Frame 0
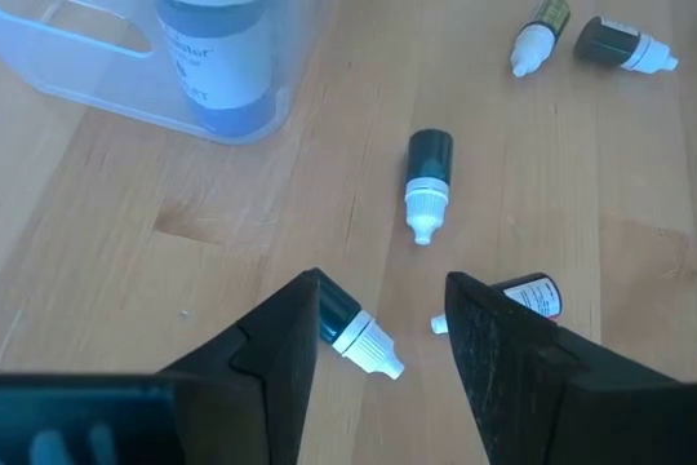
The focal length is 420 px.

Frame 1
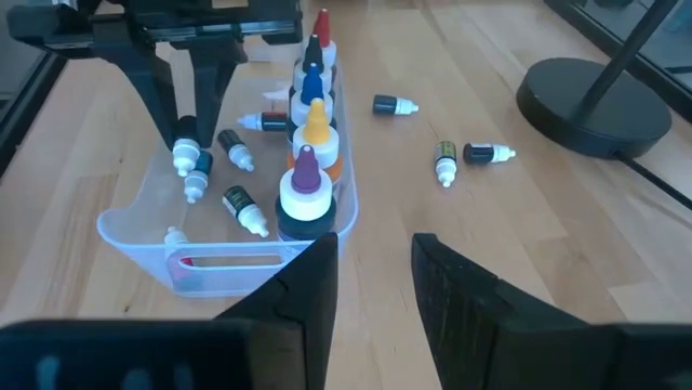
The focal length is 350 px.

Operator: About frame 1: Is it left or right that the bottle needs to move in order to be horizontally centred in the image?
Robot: Right.
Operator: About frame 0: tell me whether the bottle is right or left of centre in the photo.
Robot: Right.
